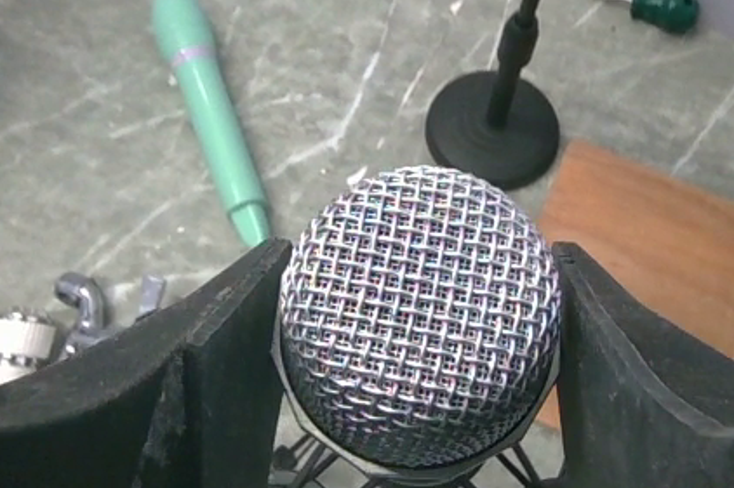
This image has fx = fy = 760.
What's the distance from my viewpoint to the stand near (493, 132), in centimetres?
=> approximately 60.7 cm
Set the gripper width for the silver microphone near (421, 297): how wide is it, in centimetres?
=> approximately 4.5 cm
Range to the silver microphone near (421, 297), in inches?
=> approximately 4.6 in
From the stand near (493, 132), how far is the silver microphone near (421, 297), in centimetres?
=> approximately 49.4 cm
